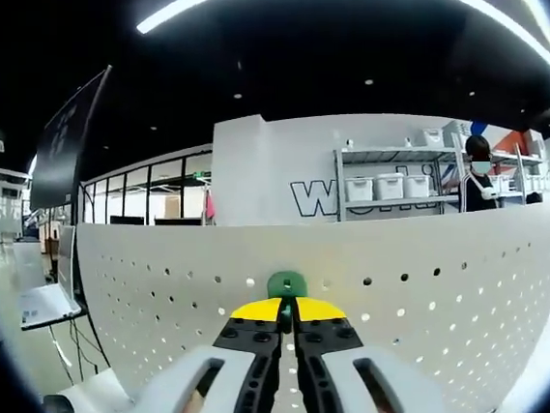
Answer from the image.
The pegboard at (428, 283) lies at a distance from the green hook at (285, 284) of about 10 centimetres.
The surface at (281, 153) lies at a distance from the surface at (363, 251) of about 267 centimetres.
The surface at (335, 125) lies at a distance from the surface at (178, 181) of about 292 centimetres.
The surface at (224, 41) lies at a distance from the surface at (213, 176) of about 176 centimetres.
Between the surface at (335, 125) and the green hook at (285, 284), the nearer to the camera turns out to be the green hook at (285, 284).
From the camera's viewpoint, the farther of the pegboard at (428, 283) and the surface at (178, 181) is the surface at (178, 181).
